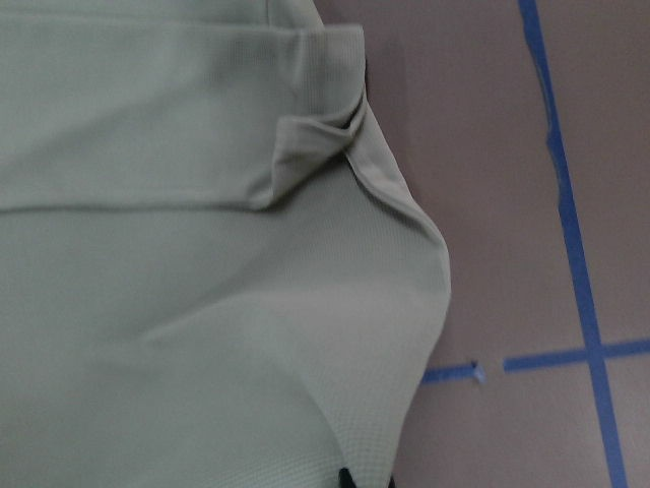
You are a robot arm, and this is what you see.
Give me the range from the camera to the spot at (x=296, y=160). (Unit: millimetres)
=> 325 mm
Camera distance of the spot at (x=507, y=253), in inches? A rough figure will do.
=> 12 in
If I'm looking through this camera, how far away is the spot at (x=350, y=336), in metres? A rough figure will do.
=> 0.26 m
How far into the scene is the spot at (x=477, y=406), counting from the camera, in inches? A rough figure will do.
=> 13 in
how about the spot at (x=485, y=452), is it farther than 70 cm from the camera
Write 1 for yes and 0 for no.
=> 0
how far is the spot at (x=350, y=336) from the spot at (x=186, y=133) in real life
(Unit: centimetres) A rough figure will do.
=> 19 cm
